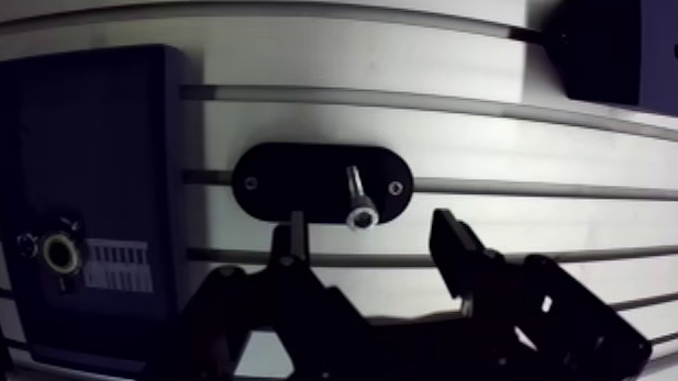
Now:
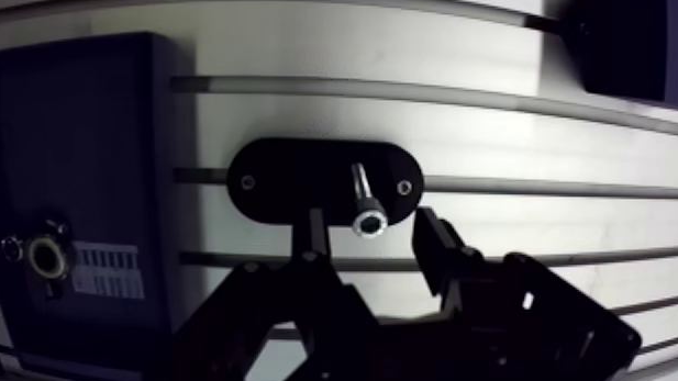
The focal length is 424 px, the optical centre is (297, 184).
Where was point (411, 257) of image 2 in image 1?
[403, 254]
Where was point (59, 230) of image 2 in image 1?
[73, 227]
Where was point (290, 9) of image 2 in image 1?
[291, 24]
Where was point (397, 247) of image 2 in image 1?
[390, 244]
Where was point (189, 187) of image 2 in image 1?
[196, 187]
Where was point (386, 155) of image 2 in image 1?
[378, 158]
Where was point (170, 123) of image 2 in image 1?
[181, 128]
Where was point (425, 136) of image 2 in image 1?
[416, 141]
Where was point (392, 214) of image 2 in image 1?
[383, 213]
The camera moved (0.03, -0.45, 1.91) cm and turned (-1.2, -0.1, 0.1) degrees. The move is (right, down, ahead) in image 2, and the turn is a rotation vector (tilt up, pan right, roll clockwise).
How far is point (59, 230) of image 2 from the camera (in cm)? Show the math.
Match in image 1: (73, 227)
Lens distortion: too large to triangulate
Depth: about 22.2 cm
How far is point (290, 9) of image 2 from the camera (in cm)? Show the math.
Match in image 1: (291, 24)
Lens distortion: too large to triangulate
Depth: about 20.7 cm
